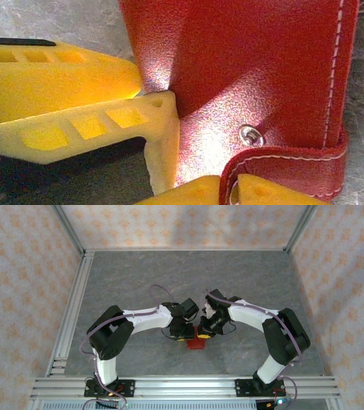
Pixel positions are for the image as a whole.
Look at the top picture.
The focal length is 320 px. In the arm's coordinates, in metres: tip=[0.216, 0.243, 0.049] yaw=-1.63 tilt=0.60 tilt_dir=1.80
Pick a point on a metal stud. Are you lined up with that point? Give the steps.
Metal stud: at (249, 135)
Going straight down, the gripper lands at: (246, 166)
Offset right in the picture: about -0.004 m
Offset up in the picture: about 0.005 m
Picture right, in the arm's axes = (cos(yaw), sin(yaw)) = (cos(-1.63), sin(-1.63)) = (-0.059, -0.998)
Picture up, in the arm's axes = (-sin(yaw), cos(yaw)) = (0.998, -0.059)
Move = offset right * picture right + offset up * picture up = -0.004 * (-0.059, -0.998) + 0.005 * (0.998, -0.059) = (0.005, 0.004) m
Target = tip + move = (0.216, 0.243) + (0.005, 0.004) = (0.221, 0.247) m
Length of the move = sqrt(0.005^2 + 0.004^2) = 0.006 m
Lined up (within 0.02 m)? 0.006 < 0.02, so yes
